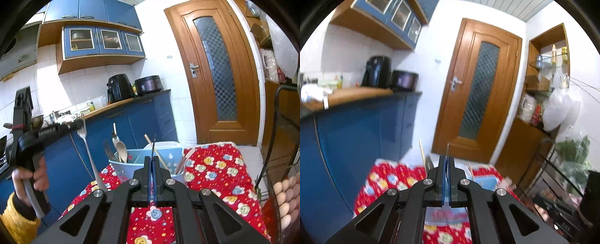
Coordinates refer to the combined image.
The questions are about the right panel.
How far would I have to move to get from the spot at (377, 46) to the holder seen at (485, 180) in a straight line? Answer: The 3D distance between the spot at (377, 46) and the holder seen at (485, 180) comes to 146.9 cm.
I need to know which of the spot at (379, 110) and the holder seen at (485, 180) is farther from the camera. Answer: From the camera's viewpoint, the farther of the spot at (379, 110) and the holder seen at (485, 180) is the spot at (379, 110).
How far off is the spot at (360, 119) from whoever took this picture? Answer: The spot at (360, 119) is at a depth of 47.7 cm.
distance from camera to the spot at (401, 83)? Answer: From the lens, the spot at (401, 83) is about 105.6 cm away.
which is deeper the spot at (422, 131) or the spot at (385, 99) Answer: When the spot at (422, 131) and the spot at (385, 99) are compared by camera distance, the farther is the spot at (422, 131).
How far away from the viewer does the spot at (377, 46) sit? Answer: Relative to the camera, the spot at (377, 46) sits at a depth of 85.3 cm.
At what distance from the camera does the spot at (503, 137) appear? Answer: The spot at (503, 137) is at a depth of 145.0 cm.
Can you estimate how far the spot at (360, 119) is from the spot at (401, 83)? Answer: The vector from the spot at (401, 83) to the spot at (360, 119) has a length of 70.9 cm.
